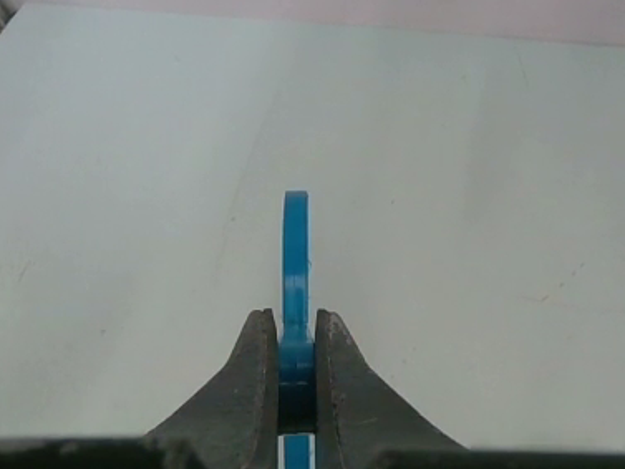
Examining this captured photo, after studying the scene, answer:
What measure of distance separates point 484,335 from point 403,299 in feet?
0.242

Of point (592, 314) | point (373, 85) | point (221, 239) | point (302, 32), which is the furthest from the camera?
point (302, 32)

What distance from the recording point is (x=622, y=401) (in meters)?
0.482

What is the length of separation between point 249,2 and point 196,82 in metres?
0.119

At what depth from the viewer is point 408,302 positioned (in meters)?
0.555

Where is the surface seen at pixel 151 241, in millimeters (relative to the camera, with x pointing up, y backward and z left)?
(-5, -641, 160)

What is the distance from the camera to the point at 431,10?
0.711 metres

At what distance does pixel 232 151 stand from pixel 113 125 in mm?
159

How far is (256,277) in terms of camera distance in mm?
596

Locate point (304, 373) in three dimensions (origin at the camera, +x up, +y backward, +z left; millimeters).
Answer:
(-23, -109, 2)

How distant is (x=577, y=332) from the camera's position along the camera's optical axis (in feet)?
1.696

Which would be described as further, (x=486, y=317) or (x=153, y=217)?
(x=153, y=217)

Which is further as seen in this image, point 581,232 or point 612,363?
point 581,232

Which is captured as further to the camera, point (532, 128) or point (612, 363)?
point (532, 128)

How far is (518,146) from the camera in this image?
0.624m

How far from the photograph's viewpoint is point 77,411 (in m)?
0.558

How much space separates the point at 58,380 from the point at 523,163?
1.535 ft

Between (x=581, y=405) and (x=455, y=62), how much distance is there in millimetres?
380

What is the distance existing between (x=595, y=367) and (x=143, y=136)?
0.509 m

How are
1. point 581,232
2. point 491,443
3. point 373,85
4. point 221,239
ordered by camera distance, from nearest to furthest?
point 491,443, point 581,232, point 221,239, point 373,85

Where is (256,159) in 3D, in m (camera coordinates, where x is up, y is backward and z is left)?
(0.078, -0.674, 0.059)

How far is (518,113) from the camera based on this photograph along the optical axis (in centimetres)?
64.7

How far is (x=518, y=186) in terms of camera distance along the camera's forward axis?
600mm
